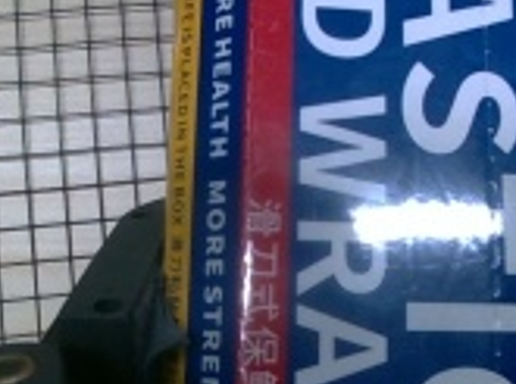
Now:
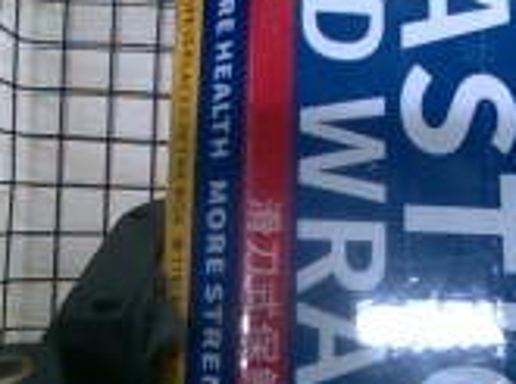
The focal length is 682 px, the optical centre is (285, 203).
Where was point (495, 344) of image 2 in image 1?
moved
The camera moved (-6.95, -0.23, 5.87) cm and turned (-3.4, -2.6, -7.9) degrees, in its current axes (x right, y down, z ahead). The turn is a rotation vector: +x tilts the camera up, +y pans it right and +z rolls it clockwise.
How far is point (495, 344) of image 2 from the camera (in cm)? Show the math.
In image 1: it moved, so can't triangulate
Depth ≈ 7.6 cm
